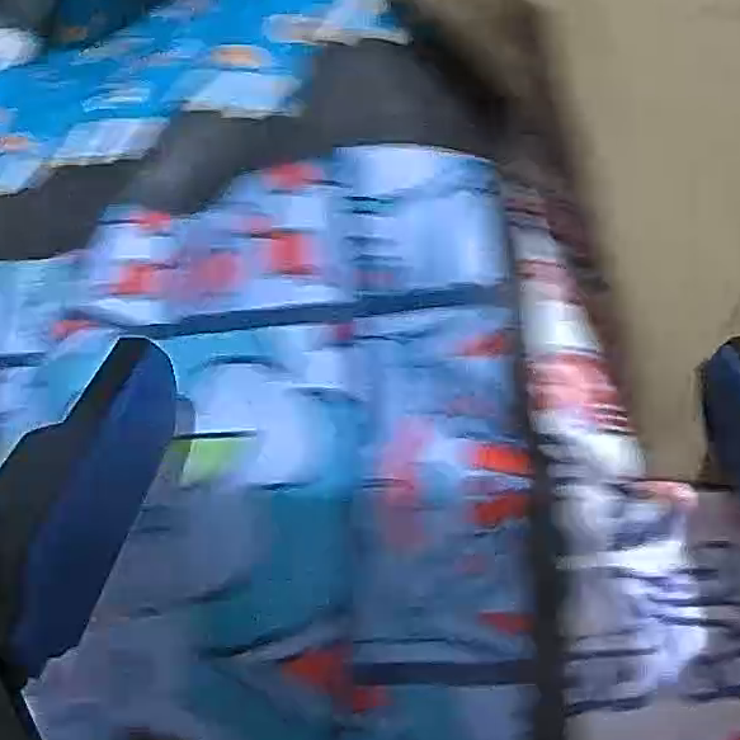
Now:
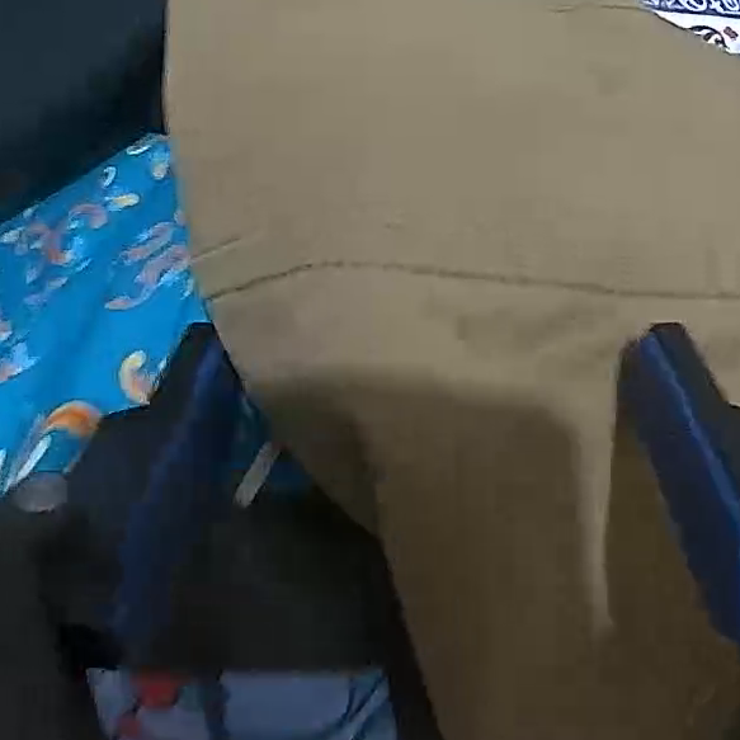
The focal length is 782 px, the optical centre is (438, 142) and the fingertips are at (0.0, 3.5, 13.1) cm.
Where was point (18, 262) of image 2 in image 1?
[164, 26]
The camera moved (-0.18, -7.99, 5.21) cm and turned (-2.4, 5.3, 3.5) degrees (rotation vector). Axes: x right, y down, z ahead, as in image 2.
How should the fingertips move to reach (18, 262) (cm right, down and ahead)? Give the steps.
Match in image 1: (164, 26)
Lens distortion: too large to triangulate
Depth by eye ≈ 20.0 cm
Right of the camera ≈ -12.1 cm
Down from the camera ≈ 3.5 cm
Offset = (right, down, depth) - fingertips = (-12.1, 3.5, 20.0) - (0.0, 3.5, 13.1) = (-12.1, 0.0, 6.9) cm
Would the fingertips close on that exact spot? no
